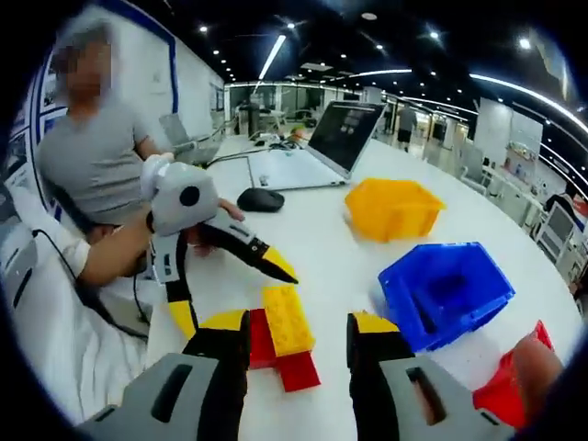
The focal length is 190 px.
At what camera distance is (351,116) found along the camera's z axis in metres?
0.524

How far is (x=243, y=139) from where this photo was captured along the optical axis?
1037mm

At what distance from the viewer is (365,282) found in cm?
24.6

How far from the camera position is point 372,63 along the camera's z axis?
334.9 cm

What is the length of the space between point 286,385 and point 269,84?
6474 millimetres

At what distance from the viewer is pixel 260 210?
14.87 inches

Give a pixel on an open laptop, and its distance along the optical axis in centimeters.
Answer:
[317,147], 67.1 centimeters

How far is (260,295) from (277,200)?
0.678 feet

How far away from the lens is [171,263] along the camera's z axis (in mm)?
158

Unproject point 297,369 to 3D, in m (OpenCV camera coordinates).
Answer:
(-0.001, 0.131, 0.136)

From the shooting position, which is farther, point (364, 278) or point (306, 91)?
point (306, 91)

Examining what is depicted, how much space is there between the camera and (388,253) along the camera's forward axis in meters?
0.296

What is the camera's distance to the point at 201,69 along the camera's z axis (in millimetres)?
3229

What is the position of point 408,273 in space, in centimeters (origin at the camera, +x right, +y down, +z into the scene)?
(13.7, 6.3, 20.7)

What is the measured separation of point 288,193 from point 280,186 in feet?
0.088

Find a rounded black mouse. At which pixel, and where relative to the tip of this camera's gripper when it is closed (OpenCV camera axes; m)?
[261, 199], offset (-0.083, -0.099, 0.246)

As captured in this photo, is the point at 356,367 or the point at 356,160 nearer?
the point at 356,367

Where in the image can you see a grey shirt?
(92, 165)

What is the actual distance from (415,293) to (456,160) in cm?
132.4

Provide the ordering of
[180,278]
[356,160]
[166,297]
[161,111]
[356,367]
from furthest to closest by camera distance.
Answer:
[161,111] → [356,160] → [166,297] → [180,278] → [356,367]
